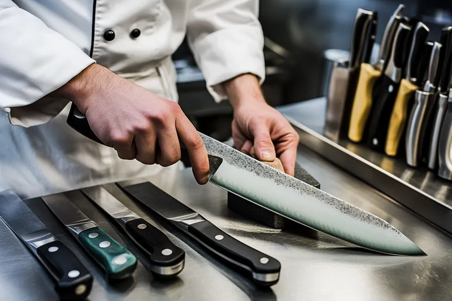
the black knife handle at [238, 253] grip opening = 0.9 inches
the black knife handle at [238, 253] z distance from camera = 26.2 inches
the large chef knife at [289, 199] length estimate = 14.8 inches
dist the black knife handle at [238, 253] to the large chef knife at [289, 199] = 3.6 inches
